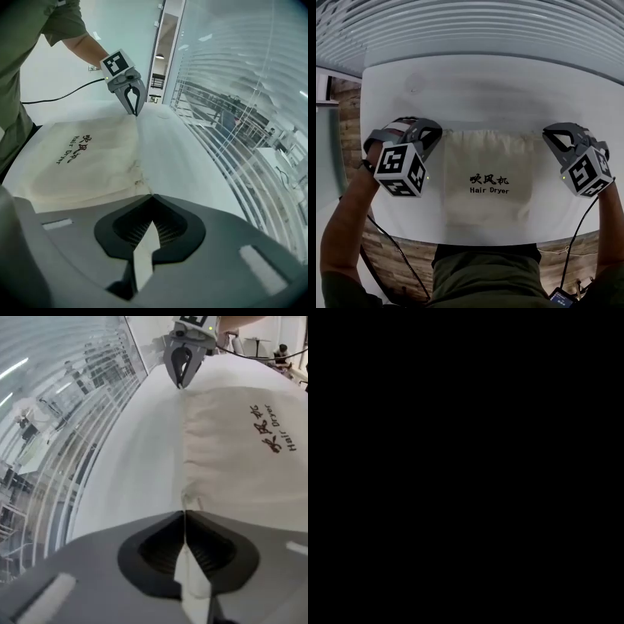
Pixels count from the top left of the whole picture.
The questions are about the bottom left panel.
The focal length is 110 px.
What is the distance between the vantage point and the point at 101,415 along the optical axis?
1.020ft

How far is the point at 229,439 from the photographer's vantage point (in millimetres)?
158

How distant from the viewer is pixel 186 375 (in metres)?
0.188

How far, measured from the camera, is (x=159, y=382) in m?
0.408

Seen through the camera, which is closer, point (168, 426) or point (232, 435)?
point (232, 435)

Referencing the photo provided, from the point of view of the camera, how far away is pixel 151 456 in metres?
0.209

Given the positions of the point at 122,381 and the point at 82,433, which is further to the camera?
the point at 122,381

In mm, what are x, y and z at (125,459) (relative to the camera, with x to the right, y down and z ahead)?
(-58, -20, 235)

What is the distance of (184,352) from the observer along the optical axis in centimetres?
18.4

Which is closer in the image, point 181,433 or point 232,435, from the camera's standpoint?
point 232,435

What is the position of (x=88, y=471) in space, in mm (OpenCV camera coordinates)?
(-147, 5, 255)

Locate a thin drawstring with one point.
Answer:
(186, 499)

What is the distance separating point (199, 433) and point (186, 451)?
48 mm

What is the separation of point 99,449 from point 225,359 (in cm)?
72.9

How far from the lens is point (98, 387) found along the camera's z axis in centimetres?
29.3

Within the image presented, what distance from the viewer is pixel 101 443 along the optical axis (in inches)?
11.68

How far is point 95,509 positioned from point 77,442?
6.01 inches

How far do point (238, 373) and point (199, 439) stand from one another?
0.369 m

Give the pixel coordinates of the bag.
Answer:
(271, 446)
